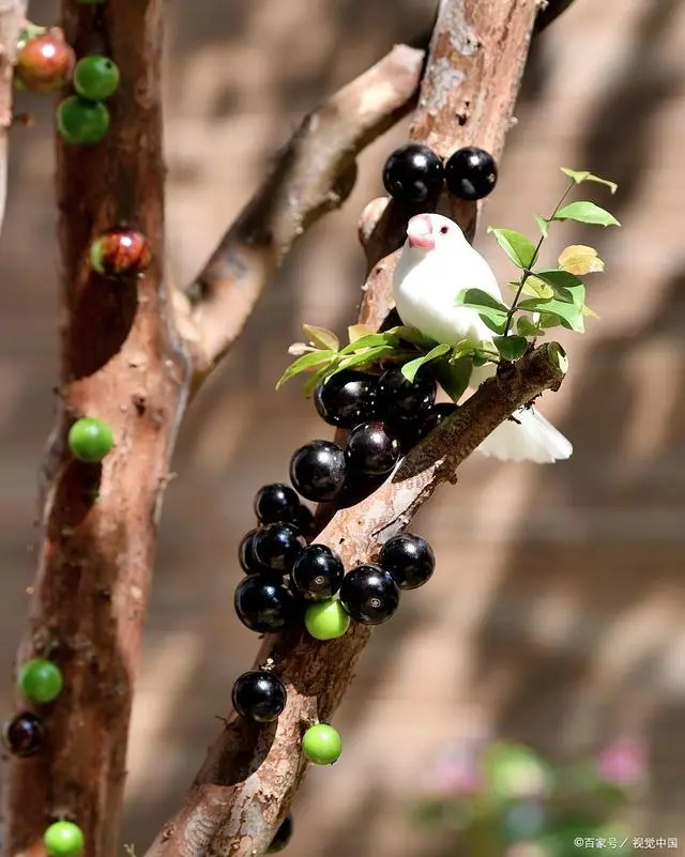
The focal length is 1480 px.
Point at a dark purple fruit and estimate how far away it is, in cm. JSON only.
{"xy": [413, 173], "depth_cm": 69.4}
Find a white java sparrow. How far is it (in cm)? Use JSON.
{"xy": [451, 323], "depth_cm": 63.5}
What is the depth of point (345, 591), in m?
0.631
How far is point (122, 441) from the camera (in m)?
0.752
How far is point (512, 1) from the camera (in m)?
0.727
